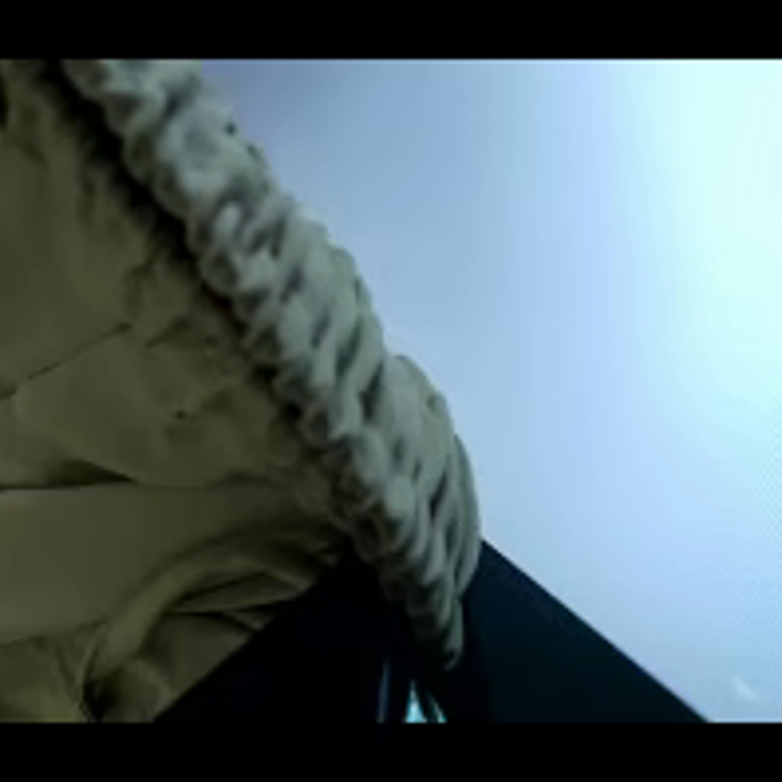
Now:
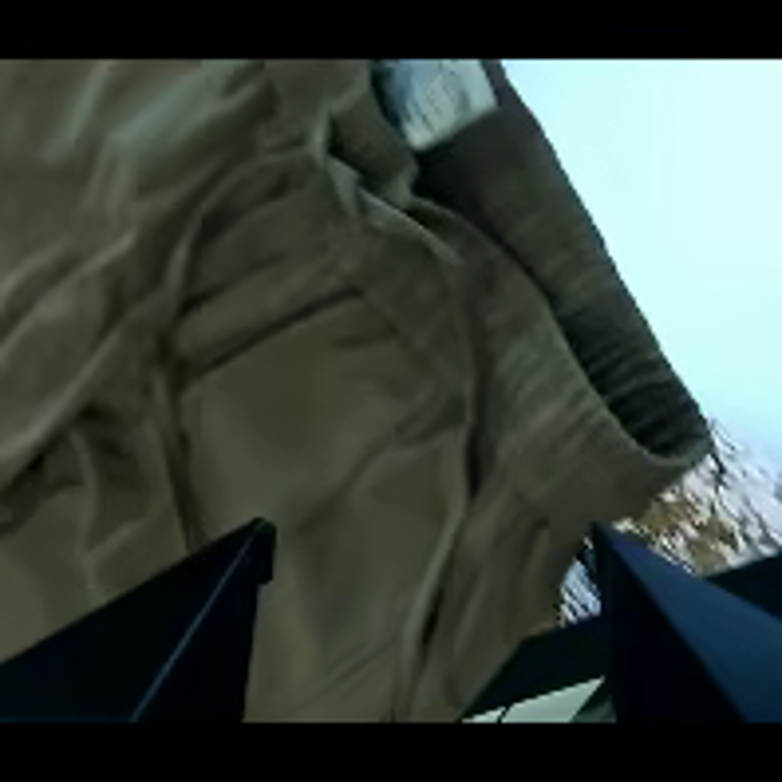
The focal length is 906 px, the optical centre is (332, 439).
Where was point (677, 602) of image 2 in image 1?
on the gripper
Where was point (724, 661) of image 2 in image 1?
on the gripper
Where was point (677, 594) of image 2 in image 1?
on the gripper
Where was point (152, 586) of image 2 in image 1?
on the gripper
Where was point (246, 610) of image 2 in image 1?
on the gripper
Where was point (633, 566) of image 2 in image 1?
on the gripper
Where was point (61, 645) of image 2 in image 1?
on the gripper
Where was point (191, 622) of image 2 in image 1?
on the gripper
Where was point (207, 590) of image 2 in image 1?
on the gripper
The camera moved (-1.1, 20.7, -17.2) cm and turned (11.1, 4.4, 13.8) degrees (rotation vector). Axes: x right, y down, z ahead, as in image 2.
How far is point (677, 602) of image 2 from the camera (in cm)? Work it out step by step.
In image 1: it moves with the camera, so can't triangulate
Estimated depth ~ 12.9 cm
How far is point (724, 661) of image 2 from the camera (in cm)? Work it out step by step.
In image 1: it moves with the camera, so can't triangulate
Estimated depth ~ 11.3 cm
